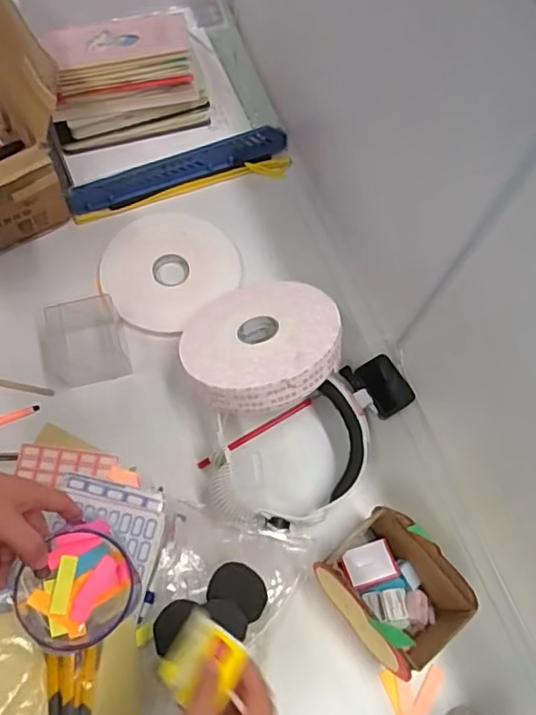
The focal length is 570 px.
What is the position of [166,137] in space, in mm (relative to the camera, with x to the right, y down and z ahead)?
(-140, -304, 786)

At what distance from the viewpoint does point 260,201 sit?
0.841 metres

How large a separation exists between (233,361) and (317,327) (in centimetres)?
9.9

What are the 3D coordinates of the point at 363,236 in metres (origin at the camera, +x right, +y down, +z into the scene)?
(0.137, -0.173, 0.822)

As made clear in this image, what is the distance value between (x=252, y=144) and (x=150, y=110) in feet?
0.499

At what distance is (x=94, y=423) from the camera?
2.311 ft

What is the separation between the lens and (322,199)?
0.831 m

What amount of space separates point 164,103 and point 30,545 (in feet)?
1.780

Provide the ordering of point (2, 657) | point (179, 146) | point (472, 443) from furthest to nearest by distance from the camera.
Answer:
point (179, 146)
point (472, 443)
point (2, 657)

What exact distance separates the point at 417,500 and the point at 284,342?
257mm

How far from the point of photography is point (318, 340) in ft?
1.991

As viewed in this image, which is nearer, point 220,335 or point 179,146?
point 220,335

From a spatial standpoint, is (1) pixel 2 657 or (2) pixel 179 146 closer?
(1) pixel 2 657

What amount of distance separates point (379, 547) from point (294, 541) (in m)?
0.090

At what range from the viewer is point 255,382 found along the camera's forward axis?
0.592 meters

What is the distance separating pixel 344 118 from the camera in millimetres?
800

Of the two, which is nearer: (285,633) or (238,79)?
(285,633)

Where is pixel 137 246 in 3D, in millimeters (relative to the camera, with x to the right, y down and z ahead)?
(-175, -149, 766)

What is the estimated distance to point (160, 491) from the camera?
0.659 metres

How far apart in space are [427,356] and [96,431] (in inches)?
15.89

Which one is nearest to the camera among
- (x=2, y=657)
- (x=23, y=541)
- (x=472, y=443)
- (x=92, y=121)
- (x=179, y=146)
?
(x=23, y=541)

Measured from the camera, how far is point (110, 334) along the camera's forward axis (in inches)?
29.96

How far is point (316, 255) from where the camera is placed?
0.843 meters
